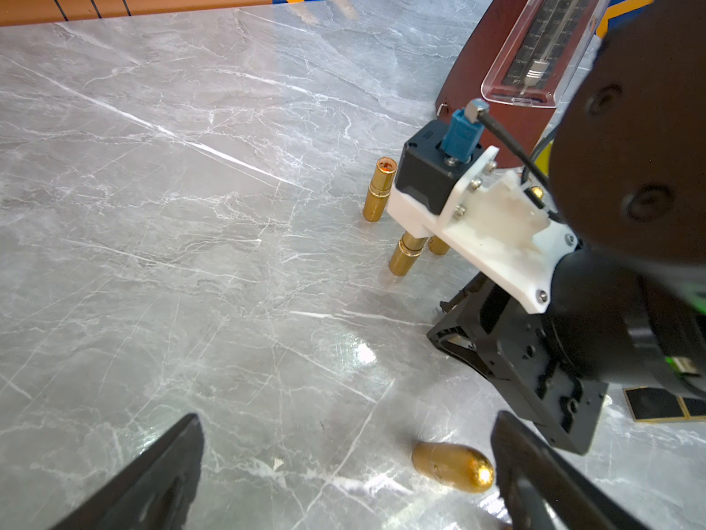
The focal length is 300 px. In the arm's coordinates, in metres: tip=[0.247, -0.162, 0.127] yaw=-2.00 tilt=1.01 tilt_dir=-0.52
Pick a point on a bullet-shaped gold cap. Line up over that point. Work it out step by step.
Bullet-shaped gold cap: at (452, 465)
Where the gripper would land: (323, 437)
Offset right in the image: about 0.060 m
Offset up in the image: about -0.012 m
Image right, in the arm's axes = (cos(yaw), sin(yaw)) = (cos(-2.00), sin(-2.00)) = (-0.416, -0.909)
Image up, in the arm's axes = (-sin(yaw), cos(yaw)) = (0.909, -0.416)
Move = offset right * image right + offset up * image up = 0.060 * (-0.416, -0.909) + (-0.012) * (0.909, -0.416) = (-0.036, -0.050) m
Goal = tip + move = (0.247, -0.162) + (-0.036, -0.050) = (0.211, -0.212) m
Length of the move = sqrt((-0.036)^2 + (-0.050)^2) = 0.062 m
Lined up to begin with (within 0.02 m)? 0.062 >= 0.02, so no
